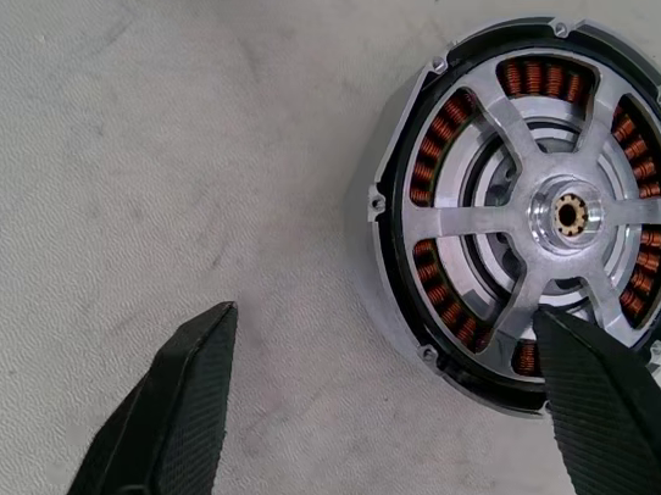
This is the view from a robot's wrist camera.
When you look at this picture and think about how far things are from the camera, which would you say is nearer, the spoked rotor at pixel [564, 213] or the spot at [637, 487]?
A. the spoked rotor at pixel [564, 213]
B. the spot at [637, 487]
B
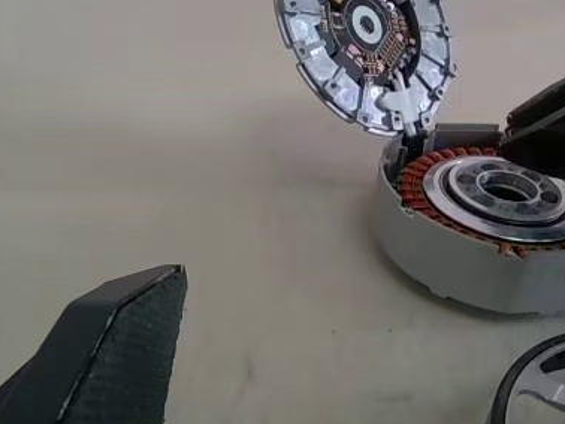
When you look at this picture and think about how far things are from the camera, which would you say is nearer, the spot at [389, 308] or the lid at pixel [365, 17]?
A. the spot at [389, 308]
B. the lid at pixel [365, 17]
A
